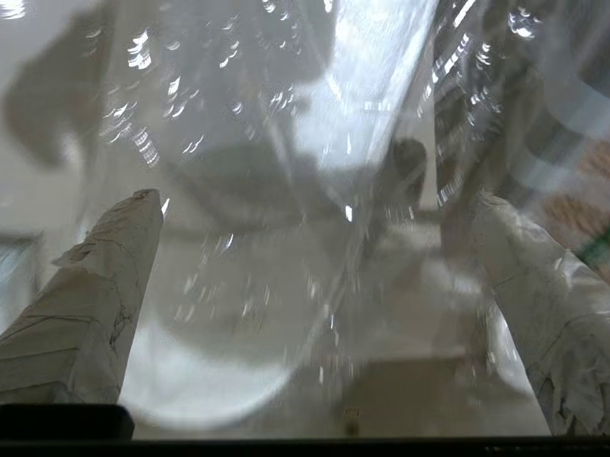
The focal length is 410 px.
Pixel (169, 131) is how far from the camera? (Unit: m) 0.155 meters
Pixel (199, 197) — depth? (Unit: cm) 16.6 centimeters
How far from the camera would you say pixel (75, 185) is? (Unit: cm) 16.2 centimeters
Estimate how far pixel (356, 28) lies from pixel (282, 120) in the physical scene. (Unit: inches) 1.6 inches
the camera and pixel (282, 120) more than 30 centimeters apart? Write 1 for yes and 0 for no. 0
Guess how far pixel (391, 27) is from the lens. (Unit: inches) 5.4 inches
